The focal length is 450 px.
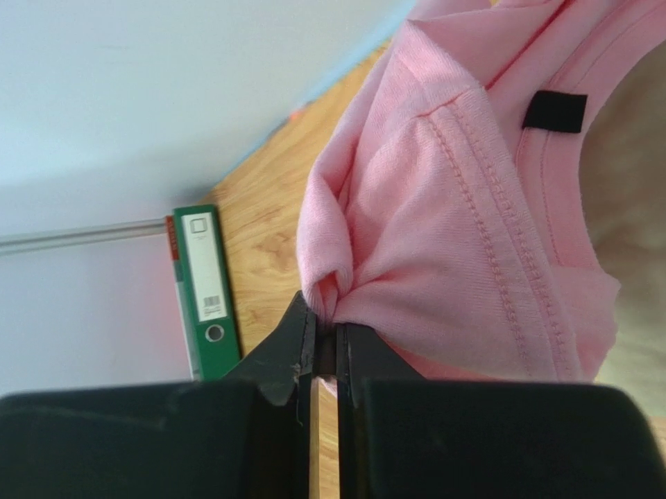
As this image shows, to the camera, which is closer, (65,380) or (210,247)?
(210,247)

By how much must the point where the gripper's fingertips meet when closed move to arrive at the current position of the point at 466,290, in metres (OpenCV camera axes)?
(0.038, -0.005, -0.026)

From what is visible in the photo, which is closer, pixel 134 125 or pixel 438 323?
pixel 438 323

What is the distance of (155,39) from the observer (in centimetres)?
34.2

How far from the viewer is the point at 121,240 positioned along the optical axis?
986 millimetres

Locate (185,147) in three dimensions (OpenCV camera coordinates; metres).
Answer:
(-0.192, -0.133, 0.581)

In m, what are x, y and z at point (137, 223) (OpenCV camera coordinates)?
(-0.434, -0.058, 0.986)

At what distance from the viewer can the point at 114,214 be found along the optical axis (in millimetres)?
860

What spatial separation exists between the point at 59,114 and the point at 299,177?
0.868 feet

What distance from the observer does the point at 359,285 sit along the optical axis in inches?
5.06

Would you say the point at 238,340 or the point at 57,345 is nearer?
the point at 238,340

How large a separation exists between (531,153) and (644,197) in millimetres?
116

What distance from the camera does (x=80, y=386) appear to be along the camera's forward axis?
0.895 metres

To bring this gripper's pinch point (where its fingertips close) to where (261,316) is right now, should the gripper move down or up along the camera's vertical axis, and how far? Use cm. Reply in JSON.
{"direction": "down", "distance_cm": 9.3}

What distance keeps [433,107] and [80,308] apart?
0.989 meters

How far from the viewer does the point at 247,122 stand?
553 mm

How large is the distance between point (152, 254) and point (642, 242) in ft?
3.157

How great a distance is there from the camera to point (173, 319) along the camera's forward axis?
1011 millimetres

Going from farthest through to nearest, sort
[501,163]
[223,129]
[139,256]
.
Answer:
[139,256], [223,129], [501,163]

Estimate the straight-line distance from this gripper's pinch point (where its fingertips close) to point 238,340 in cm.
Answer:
70.9

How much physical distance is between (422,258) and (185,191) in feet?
2.456

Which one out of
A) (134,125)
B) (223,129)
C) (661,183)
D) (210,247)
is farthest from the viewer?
(210,247)

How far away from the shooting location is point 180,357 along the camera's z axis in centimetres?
100.5

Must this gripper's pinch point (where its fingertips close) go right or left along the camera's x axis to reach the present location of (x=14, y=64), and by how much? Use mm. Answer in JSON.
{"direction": "left", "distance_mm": 241}

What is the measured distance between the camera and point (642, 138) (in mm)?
246

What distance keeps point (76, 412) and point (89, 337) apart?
3.398 ft

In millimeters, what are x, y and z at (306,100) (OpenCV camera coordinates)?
(-31, -175, 524)
